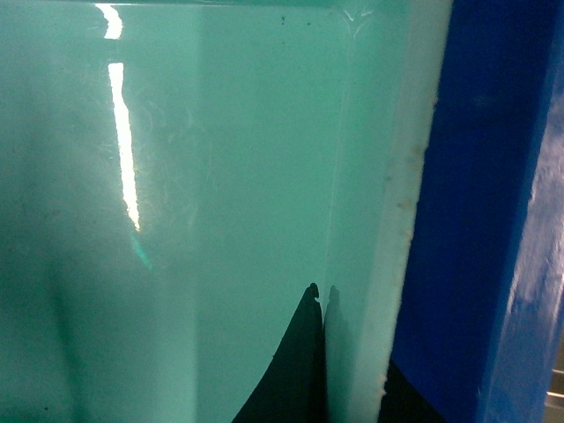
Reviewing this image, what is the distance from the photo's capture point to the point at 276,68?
13.5cm

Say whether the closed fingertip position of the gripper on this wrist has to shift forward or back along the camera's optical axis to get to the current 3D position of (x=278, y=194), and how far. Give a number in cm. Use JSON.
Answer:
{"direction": "forward", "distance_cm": 4.4}

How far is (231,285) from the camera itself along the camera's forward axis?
0.15 meters

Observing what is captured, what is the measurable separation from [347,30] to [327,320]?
0.339 ft

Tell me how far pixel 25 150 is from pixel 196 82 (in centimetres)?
7.8

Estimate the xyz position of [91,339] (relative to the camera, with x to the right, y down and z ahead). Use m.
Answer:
(-0.092, 0.057, 0.165)

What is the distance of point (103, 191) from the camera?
14.9 centimetres

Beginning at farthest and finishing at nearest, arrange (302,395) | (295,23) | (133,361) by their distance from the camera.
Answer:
(133,361) > (295,23) > (302,395)

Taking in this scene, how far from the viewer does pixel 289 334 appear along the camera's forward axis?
0.08 metres

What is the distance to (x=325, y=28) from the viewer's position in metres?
0.13

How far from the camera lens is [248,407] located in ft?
0.20

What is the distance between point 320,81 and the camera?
0.14m

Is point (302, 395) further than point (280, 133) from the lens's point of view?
No

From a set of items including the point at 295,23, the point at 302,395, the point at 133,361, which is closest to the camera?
the point at 302,395

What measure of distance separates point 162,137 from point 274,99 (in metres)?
0.05

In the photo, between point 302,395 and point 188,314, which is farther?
point 188,314

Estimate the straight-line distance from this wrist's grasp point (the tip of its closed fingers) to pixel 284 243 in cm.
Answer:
5.0

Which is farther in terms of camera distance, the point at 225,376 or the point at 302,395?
the point at 225,376

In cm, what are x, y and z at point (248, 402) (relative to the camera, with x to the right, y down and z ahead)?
(-0.7, 3.3, 6.3)

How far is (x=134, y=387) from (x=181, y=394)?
2.3cm

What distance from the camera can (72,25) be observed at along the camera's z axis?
0.13 meters

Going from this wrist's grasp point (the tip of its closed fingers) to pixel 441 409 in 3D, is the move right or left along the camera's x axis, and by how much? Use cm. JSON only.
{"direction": "right", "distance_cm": 4.6}

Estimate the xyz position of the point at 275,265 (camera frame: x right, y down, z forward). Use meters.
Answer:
(-0.005, 0.020, 0.151)

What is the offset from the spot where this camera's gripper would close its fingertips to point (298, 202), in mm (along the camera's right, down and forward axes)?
(-4, -30, 44)

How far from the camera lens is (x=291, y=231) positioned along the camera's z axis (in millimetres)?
148

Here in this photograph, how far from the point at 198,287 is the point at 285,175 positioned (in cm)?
6.3
